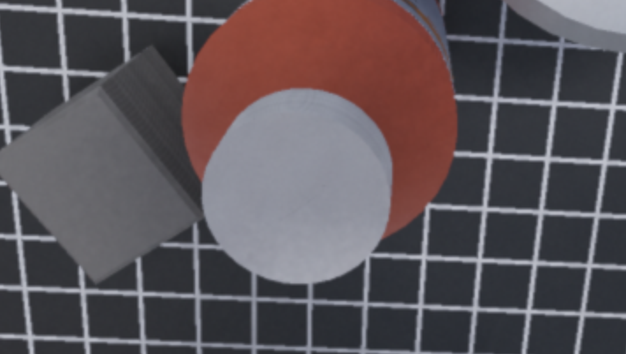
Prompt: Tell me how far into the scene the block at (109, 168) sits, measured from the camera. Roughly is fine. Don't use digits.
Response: twenty-three centimetres

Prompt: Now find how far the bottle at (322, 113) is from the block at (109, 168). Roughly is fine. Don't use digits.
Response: ten centimetres

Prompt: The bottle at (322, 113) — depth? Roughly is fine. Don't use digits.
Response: fourteen centimetres

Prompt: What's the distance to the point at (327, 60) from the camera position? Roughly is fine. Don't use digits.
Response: fifteen centimetres

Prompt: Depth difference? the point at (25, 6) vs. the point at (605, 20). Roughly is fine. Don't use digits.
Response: thirteen centimetres

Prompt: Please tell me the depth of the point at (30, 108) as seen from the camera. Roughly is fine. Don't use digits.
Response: twenty-seven centimetres

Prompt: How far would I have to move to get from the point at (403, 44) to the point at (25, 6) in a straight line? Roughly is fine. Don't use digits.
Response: fourteen centimetres

